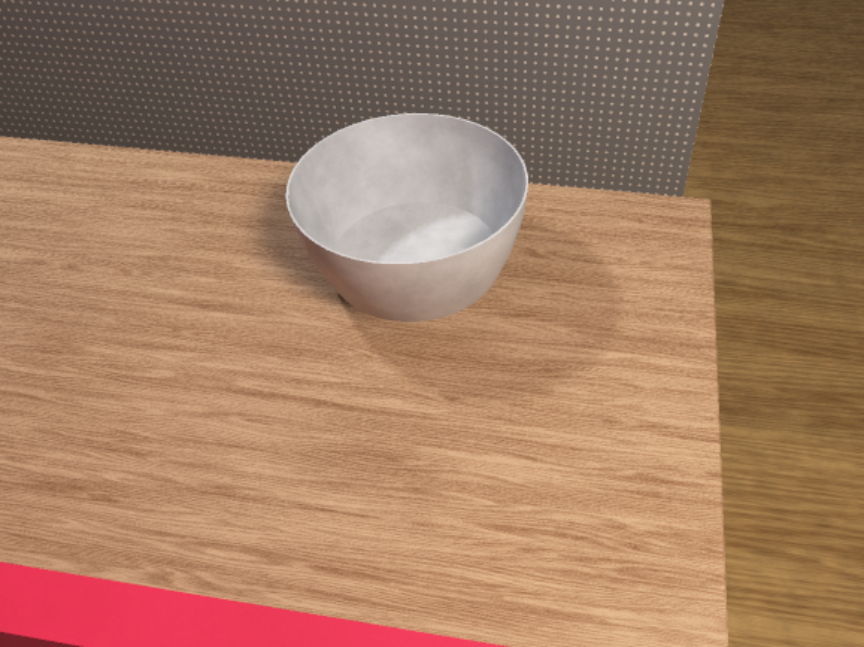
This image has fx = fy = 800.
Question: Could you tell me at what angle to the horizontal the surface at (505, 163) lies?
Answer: 82 degrees

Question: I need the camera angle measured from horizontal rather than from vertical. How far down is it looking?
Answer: 48 degrees

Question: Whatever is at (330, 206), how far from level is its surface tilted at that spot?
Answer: 72 degrees

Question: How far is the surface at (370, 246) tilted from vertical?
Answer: 90 degrees

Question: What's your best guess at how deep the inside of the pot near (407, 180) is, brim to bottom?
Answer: 111 millimeters

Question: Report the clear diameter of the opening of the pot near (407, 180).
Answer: 255 millimeters

